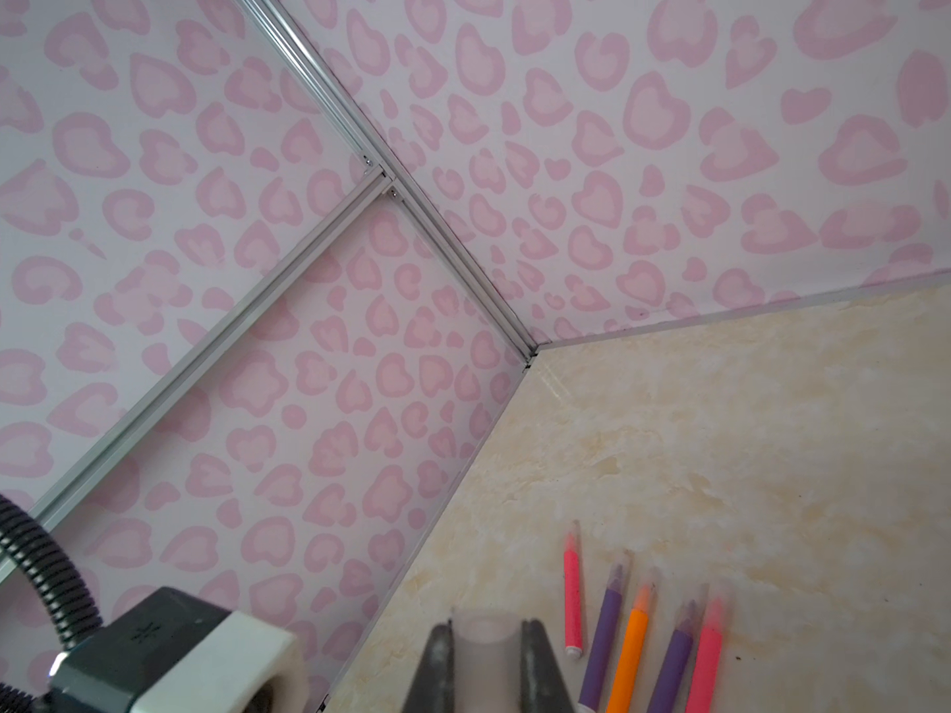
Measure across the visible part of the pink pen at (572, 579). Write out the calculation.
Physical span ~ 13.2 cm
Edge pixels: (571, 524), (574, 658)
Apparent span = sqrt((574 - 571)**2 + (658 - 524)**2) = 134 px
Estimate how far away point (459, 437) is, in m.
0.826
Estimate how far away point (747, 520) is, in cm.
38.4
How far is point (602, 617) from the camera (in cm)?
40.1
